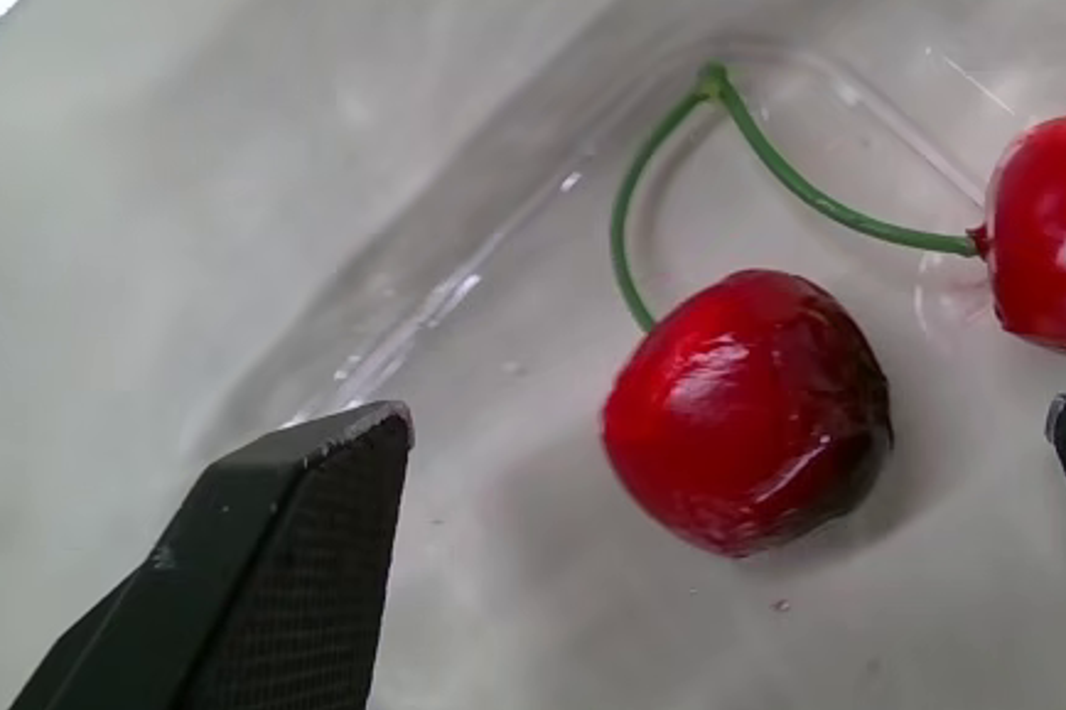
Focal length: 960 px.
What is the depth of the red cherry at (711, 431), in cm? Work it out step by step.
Physical size: about 3.1 cm
Edges: (619, 478), (869, 353)
Size in pixels = sqrt((869 - 619)^2 + (478 - 353)^2) = 280 px
Distance = focal length * physical size / size in pixels = 960 * 3.1 / 280 = 10.6 cm
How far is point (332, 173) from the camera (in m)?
0.132
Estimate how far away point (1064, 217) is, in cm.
10.0
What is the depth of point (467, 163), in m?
0.130
